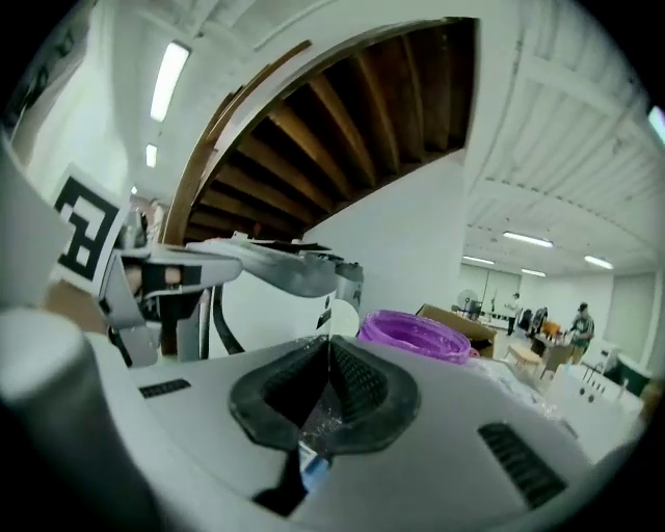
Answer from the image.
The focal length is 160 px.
what depth is the spot at column 188, row 232 at
Measure in cm.
about 118.8 cm

What is the distance between the camera and the spot at column 451, row 280, in cm?
about 129.9 cm

I need to know which is nearer the camera, the spot at column 224, row 338 or the spot at column 262, row 220.
the spot at column 224, row 338

Depth to the spot at column 376, row 142, please. Measure in cm.
about 108.3 cm

What's the depth to the spot at column 354, row 246, in cm?
about 168.4 cm

Is the camera more than 33 cm away from the spot at column 206, row 292? (yes/no)
yes

